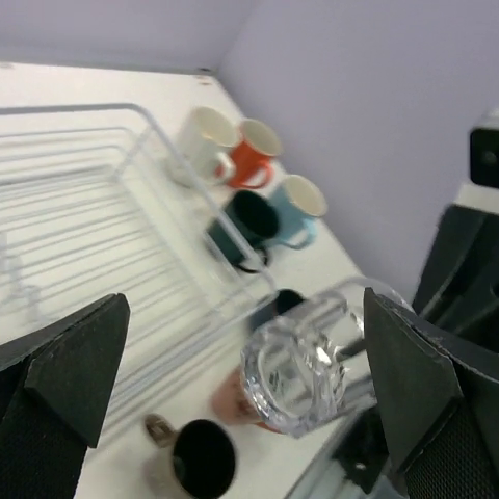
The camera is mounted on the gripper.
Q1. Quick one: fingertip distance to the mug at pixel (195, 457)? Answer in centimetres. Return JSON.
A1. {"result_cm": 32.1}

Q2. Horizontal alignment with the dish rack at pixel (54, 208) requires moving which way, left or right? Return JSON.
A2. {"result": "left"}

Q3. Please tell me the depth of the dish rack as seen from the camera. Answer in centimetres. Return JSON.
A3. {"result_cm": 50.1}

